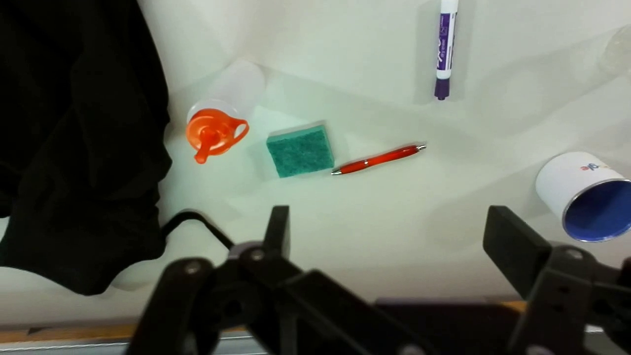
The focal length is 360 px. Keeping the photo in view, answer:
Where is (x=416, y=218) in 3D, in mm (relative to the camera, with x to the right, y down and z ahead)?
(155, 61, 568)

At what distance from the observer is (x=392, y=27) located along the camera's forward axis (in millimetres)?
432

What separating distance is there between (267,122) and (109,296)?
47.5 centimetres

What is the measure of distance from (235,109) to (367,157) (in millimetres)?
238

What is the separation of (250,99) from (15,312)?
0.72m

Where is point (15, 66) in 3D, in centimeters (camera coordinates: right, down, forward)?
(-34.8, -12.9, 41.7)

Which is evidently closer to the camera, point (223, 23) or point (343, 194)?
point (223, 23)

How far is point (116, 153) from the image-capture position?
1.391ft

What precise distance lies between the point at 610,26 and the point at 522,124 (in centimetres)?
13.9

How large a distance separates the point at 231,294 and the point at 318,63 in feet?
1.28

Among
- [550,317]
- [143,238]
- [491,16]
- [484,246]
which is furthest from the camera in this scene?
[143,238]

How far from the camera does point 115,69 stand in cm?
39.3

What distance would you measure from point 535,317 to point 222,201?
52.3cm

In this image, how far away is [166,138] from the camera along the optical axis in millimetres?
512

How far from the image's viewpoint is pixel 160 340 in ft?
0.27

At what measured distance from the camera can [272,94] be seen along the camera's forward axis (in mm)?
478

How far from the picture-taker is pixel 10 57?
413 millimetres

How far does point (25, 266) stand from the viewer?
0.50 m

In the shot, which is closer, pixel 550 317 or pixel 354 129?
pixel 550 317

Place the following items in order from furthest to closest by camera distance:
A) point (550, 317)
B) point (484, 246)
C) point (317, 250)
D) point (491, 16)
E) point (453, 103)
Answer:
point (317, 250)
point (453, 103)
point (491, 16)
point (484, 246)
point (550, 317)

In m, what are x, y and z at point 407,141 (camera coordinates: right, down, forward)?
(0.125, -0.053, 0.503)

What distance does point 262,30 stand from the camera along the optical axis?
0.44 m
